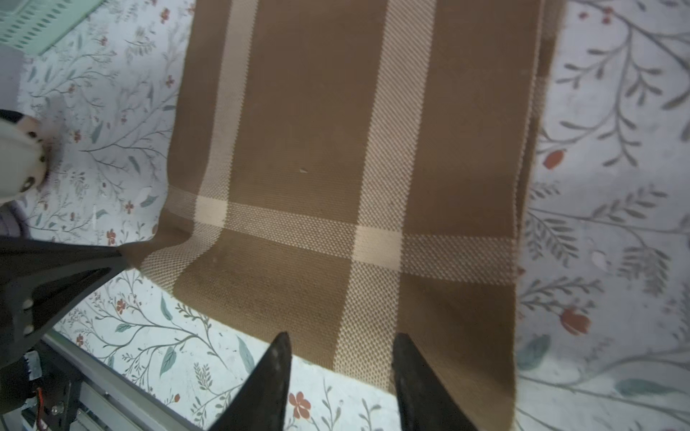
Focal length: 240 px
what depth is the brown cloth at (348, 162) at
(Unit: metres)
About 0.165 m
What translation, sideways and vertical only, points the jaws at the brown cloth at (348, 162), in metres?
Right by 0.003 m, then up by 0.042 m
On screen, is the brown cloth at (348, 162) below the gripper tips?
No
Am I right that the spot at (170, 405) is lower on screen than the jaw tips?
Yes
